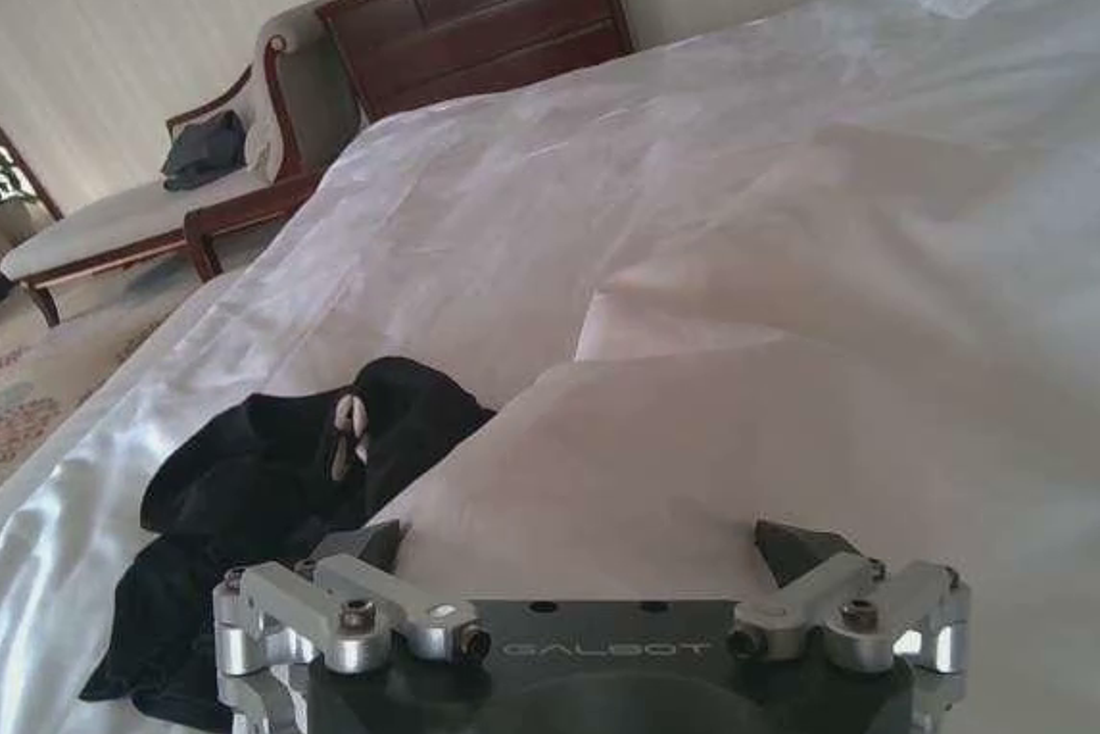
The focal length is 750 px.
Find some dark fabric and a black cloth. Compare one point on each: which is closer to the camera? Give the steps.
Dark fabric: pixel (210, 150), depth ≈ 329.3 cm
Black cloth: pixel (248, 492), depth ≈ 52.3 cm
Comparison: 52.3 < 329.3
Answer: black cloth
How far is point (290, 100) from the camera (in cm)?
296.6
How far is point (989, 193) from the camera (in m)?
0.374
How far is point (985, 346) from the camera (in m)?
0.329
